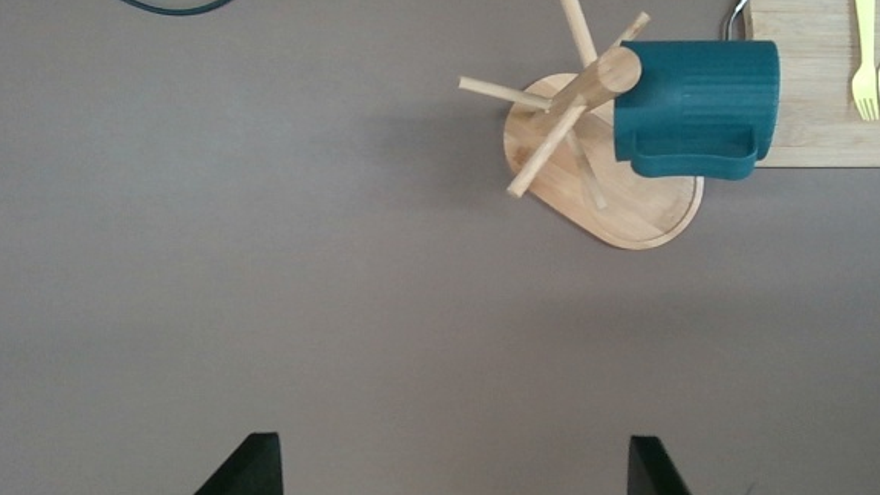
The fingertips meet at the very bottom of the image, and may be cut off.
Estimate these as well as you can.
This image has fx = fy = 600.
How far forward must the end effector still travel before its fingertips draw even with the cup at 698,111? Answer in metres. About 0.202m, forward only.
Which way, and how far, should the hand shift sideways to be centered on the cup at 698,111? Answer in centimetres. About 13.4cm to the right, I think.
